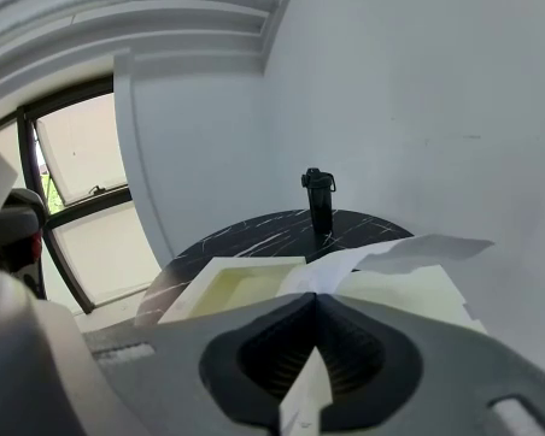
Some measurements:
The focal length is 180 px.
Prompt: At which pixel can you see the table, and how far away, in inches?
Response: (247, 234), 28.3 in

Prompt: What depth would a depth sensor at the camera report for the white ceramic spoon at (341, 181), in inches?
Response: There isn't a white ceramic spoon in this view.

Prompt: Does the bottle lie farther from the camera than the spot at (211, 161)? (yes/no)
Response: no

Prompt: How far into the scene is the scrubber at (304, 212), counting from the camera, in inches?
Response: There isn't a scrubber in this view.

